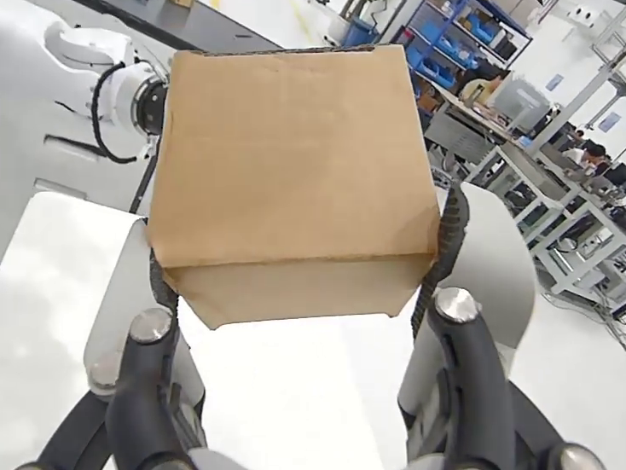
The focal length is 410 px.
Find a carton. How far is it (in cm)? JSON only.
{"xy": [292, 183], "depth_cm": 11.4}
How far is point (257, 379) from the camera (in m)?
0.674
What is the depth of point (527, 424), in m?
0.079
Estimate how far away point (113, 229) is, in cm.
72.5
